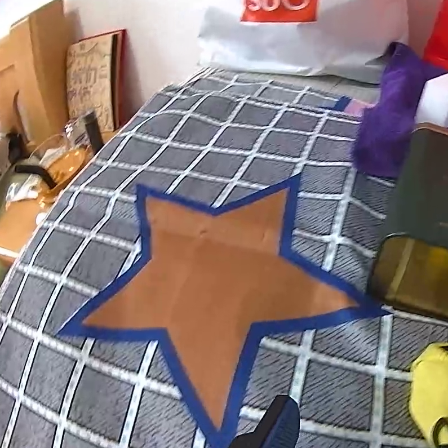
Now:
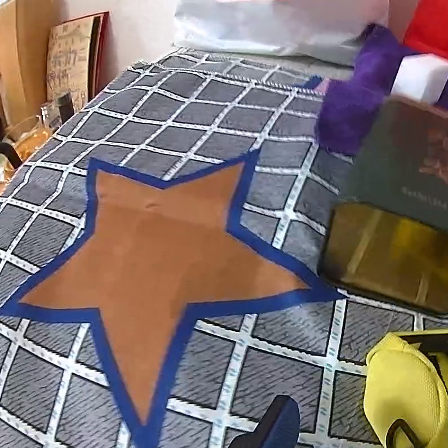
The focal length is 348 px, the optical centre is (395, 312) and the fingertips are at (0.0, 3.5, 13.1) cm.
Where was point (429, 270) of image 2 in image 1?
out of view
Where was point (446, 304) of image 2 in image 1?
out of view
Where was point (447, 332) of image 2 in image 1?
out of view
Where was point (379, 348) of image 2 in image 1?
[423, 358]
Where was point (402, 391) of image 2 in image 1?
[444, 394]
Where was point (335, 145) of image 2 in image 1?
[370, 169]
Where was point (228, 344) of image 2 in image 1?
[291, 357]
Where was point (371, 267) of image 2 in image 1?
[411, 285]
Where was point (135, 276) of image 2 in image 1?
[198, 299]
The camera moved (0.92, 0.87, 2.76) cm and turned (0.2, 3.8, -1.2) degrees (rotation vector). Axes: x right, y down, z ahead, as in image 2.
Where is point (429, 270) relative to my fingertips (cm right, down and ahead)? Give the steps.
Same point in image 1: out of view, so can't triangulate
Depth ≈ 16.5 cm
Right of the camera = (x - centre x) · depth / focal length = (429 - 395) · 16.5 / 348 = 1.6 cm
Down from the camera = (y - centre y) · depth / focal length = (270 - 312) · 16.5 / 348 = -2.0 cm
From the fingertips = (right, down, depth) - fingertips = (1.6, -2.0, 16.5) - (0.0, 3.5, 13.1) = (1.6, -5.5, 3.4) cm
Between the fingers? no
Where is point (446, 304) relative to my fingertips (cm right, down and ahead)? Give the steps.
Same point in image 1: out of view, so can't triangulate
Depth ≈ 18.7 cm
Right of the camera = (x - centre x) · depth / focal length = (446 - 395) · 18.7 / 348 = 2.7 cm
Down from the camera = (y - centre y) · depth / focal length = (304 - 312) · 18.7 / 348 = -0.4 cm
From the fingertips = (right, down, depth) - fingertips = (2.7, -0.4, 18.7) - (0.0, 3.5, 13.1) = (2.7, -3.9, 5.6) cm
Between the fingers? no
